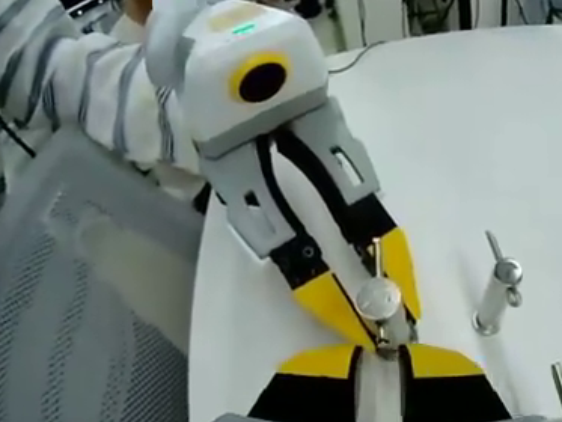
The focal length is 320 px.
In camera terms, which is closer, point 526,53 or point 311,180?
point 311,180

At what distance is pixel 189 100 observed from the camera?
13.3cm

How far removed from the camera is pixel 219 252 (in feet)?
0.864

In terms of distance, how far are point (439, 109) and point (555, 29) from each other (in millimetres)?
365

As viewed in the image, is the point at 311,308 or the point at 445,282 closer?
the point at 311,308

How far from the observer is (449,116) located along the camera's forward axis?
26.8 cm

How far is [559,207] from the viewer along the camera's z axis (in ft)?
0.539

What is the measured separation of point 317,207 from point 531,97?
10.15 inches

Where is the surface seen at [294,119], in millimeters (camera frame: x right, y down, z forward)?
(6, -50, 173)

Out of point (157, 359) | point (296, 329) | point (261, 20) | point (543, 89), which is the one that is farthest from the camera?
point (543, 89)

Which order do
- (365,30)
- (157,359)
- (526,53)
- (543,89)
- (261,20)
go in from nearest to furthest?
(261,20) → (157,359) → (543,89) → (526,53) → (365,30)

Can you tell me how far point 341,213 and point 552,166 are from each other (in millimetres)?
189

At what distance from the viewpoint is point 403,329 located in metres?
0.128

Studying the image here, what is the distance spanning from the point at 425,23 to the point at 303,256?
7.591ft

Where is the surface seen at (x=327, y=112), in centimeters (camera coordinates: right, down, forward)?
(2.5, -5.6, 17.3)

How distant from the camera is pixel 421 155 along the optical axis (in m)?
0.248

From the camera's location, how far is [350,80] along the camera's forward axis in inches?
14.79

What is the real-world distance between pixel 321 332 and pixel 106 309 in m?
0.164

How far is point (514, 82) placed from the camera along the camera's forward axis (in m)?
0.269

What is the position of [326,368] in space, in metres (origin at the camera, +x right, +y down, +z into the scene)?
(0.012, 0.049, 0.090)

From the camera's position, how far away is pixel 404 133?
27.5 centimetres

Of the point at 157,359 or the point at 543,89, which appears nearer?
the point at 157,359

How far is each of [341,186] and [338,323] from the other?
6.9 cm
